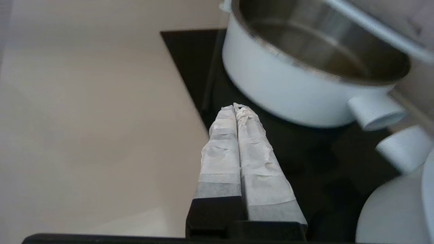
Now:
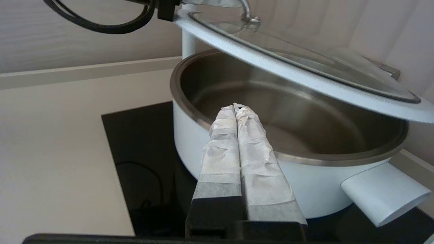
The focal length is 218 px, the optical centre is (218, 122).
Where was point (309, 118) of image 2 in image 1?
[332, 61]
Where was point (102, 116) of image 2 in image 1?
[162, 32]
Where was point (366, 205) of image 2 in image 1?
[361, 114]
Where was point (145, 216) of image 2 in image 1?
[206, 105]
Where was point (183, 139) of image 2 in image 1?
[236, 56]
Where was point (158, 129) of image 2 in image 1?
[208, 49]
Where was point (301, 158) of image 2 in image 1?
[327, 75]
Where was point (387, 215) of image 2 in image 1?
[373, 119]
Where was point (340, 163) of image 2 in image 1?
[352, 84]
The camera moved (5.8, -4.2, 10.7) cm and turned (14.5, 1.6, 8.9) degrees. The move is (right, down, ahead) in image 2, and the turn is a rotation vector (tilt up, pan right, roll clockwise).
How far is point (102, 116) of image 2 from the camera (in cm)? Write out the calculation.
In image 1: (162, 32)
Lens distortion: small
With the camera's turn undone = (162, 32) rotated by (-14.5, -1.6, -8.9) degrees = (151, 100)
Disparity in x = 151 − 102 = 49 px
Pixels from centre = 151 − 218 = -67 px
Depth = (focal length × move right − pixels from centre × move ahead) / disparity = (218 × 5.8 − (-67) × 10.7) / 49 = (1264.4 − (-716.9)) / 49 = 1981.3 / 49 = 40.4 cm
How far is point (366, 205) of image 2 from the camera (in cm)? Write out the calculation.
In image 1: (361, 114)
Lens distortion: small
With the camera's turn undone = (361, 114) rotated by (-14.5, -1.6, -8.9) degrees = (355, 148)
Disparity in y = 148 − 205 = -57 px
Pixels from centre = 148 − 122 = 26 px
Depth = (focal length × move down − pixels from centre × move ahead) / disparity = (218 × (-4.2) − 26 × 10.7) / (-57) = (-915.6 − 278.2) / (-57) = -1193.8 / (-57) = 20.9 cm
